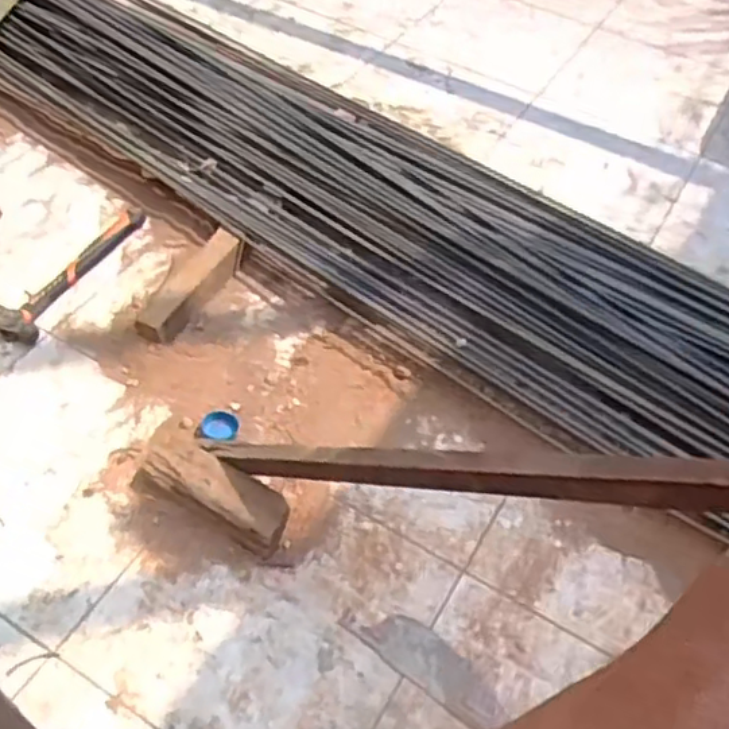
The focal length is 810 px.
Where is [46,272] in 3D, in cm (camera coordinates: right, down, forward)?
(-55.6, -16.0, 141.0)

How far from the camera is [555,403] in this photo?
50.44 inches

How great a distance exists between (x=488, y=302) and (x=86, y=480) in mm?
695

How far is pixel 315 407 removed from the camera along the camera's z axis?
1.301 meters

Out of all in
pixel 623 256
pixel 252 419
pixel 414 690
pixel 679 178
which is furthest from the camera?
pixel 679 178

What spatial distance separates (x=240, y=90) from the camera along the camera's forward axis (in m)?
1.606

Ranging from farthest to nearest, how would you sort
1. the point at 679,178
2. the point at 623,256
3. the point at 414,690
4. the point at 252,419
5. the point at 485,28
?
the point at 485,28 > the point at 679,178 > the point at 623,256 > the point at 252,419 > the point at 414,690

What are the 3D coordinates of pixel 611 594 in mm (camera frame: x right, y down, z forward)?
(348, 326, 1154)

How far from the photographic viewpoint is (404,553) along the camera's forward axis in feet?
3.829

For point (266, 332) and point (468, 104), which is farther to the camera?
point (468, 104)

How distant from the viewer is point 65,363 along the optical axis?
4.212ft

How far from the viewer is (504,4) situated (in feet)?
6.638

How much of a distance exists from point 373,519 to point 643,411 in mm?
459

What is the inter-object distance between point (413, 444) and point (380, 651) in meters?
0.333

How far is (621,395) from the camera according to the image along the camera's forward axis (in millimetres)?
1296

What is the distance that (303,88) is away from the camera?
168.4 centimetres

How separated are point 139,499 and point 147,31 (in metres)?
1.027

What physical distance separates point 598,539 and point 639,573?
0.234 feet

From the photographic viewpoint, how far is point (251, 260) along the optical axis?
1.438m

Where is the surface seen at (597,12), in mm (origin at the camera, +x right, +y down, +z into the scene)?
(587, -887, 2075)

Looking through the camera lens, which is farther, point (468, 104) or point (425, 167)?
point (468, 104)

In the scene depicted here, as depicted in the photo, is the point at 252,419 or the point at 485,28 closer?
the point at 252,419

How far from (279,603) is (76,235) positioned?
0.771 meters
